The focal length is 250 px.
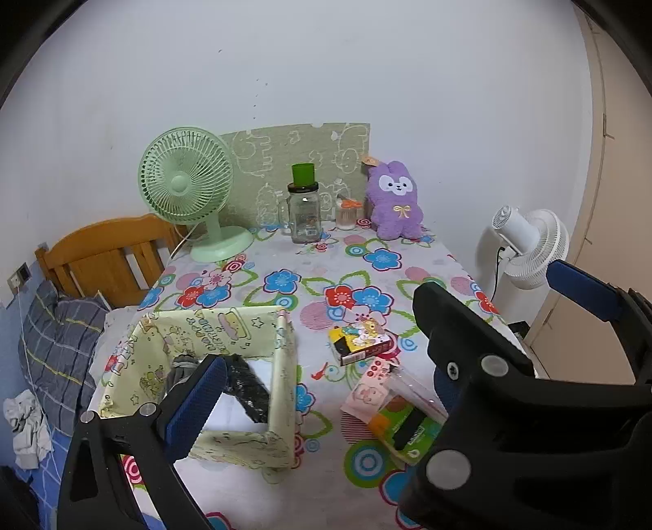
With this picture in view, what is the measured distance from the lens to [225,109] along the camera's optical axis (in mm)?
499

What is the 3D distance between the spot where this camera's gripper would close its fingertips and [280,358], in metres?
0.104

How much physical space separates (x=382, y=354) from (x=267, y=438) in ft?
0.712

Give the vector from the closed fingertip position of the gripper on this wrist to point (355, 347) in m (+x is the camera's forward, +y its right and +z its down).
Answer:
(0.188, 0.036, 0.047)

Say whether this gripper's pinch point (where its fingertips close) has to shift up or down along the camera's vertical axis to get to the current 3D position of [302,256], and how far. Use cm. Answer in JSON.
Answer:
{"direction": "up", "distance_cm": 9.8}

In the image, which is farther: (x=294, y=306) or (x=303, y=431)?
(x=294, y=306)

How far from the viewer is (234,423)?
0.245m

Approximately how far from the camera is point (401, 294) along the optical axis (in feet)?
1.428

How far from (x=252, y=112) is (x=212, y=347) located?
1.893 ft

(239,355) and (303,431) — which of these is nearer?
(303,431)

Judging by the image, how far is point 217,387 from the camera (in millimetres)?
97

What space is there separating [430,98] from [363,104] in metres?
0.202

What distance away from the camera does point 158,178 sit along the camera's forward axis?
1.247ft

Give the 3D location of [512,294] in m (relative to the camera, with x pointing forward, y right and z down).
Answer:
(1.012, 0.927, 0.051)

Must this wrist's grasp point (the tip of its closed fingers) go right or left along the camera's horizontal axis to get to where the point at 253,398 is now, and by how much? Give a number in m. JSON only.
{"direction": "left", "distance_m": 0.079}

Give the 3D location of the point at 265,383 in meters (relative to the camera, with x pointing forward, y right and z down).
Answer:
(0.287, -0.078, 0.123)

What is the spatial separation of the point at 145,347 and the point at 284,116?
0.603m

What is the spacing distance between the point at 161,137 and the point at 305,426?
0.542m

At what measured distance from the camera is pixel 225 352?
0.298 meters

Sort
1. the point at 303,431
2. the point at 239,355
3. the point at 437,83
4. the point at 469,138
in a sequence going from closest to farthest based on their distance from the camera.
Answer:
1. the point at 303,431
2. the point at 239,355
3. the point at 437,83
4. the point at 469,138

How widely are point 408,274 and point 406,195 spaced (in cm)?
23.0

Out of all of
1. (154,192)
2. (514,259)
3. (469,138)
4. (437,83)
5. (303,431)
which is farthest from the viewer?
(514,259)

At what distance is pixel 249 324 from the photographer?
279 mm

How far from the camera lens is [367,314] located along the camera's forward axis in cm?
40.0

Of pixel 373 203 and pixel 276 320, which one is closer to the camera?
pixel 276 320

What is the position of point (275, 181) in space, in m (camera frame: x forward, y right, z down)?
(0.642, -0.146, -0.286)

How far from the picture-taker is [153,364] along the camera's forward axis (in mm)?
257
